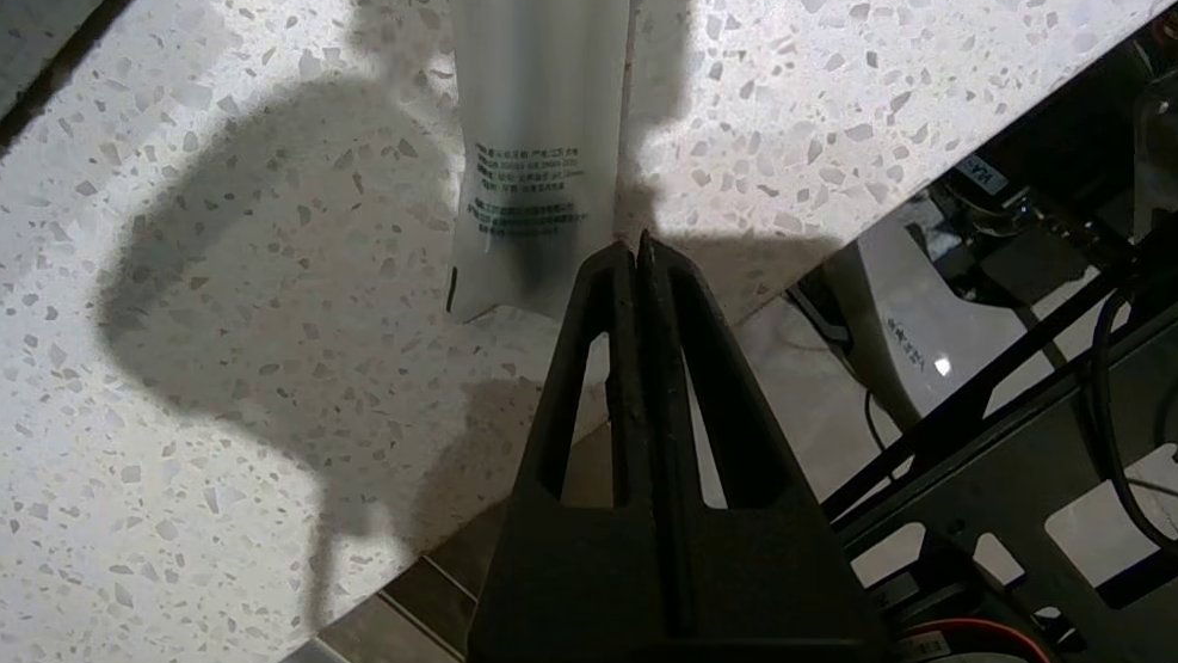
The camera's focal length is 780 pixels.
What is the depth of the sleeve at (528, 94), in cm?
15.0
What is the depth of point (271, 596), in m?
0.21
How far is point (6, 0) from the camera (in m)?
0.11
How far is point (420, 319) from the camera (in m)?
0.18
